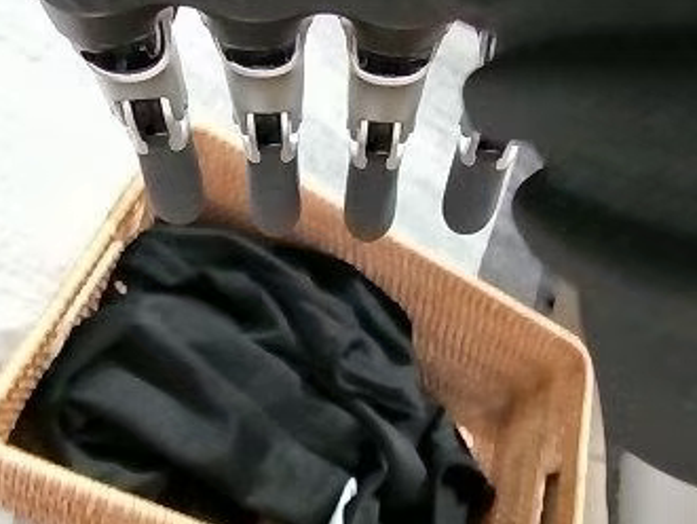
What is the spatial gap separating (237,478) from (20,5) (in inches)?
26.69

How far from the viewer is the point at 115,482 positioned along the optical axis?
366 mm

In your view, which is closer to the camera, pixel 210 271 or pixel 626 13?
pixel 626 13

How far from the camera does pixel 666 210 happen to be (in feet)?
0.17

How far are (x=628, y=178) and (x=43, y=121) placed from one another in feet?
2.55

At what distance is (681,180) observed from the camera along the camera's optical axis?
51mm

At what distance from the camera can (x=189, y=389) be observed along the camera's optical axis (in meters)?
0.39

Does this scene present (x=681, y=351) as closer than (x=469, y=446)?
Yes

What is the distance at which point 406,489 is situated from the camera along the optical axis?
1.493 ft

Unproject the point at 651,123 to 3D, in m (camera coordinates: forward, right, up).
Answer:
(0.051, 0.022, 0.010)

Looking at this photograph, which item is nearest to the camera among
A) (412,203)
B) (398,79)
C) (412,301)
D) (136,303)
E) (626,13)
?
(626,13)

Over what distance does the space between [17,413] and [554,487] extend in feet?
1.25

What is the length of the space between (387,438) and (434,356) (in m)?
0.14

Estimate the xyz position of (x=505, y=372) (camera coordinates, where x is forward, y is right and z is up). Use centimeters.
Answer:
(56.6, 13.7, -9.7)

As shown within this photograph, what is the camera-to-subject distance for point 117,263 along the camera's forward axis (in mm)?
449

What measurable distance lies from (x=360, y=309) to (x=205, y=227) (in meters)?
0.13

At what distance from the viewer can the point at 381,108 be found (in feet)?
0.49

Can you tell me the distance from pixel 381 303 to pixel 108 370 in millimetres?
233

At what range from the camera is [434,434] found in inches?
19.62

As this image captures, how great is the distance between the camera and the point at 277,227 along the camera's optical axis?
0.19 m

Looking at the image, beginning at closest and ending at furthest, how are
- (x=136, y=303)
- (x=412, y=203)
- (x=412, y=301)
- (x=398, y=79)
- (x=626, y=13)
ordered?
1. (x=626, y=13)
2. (x=398, y=79)
3. (x=136, y=303)
4. (x=412, y=301)
5. (x=412, y=203)

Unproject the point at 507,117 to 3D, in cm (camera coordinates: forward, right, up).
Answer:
(6.4, 1.5, 1.3)
